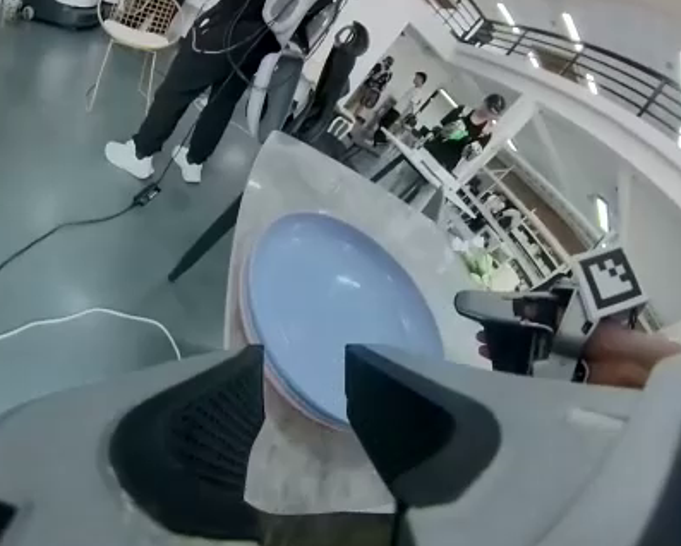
Operator: Of point (x=304, y=174) and point (x=338, y=167), which is a longer way from the camera?
Robot: point (x=338, y=167)
Operator: Estimate the distance that separates point (x=364, y=7) and point (x=127, y=110). (Unit: millimeters) Number only.
Robot: 3108
Operator: How far off is point (x=338, y=167) from point (x=81, y=342) (millimeters)? Number only.
Robot: 930
Operator: Report the point-to-point distance between point (x=247, y=303) and point (x=409, y=42). (Unit: millimeters) Number only.
Robot: 6380
Operator: Can you tell how far point (x=409, y=42) is from the camera (millimeters)? Number only.
Robot: 4095
Operator: Tell me how far into the scene point (x=81, y=342) sits, measured from the camera. (Unit: millimeters) Number only.
Robot: 572
Operator: Estimate the distance between the camera and point (x=247, y=303). (Unit: millimeters) Number only.
Robot: 207
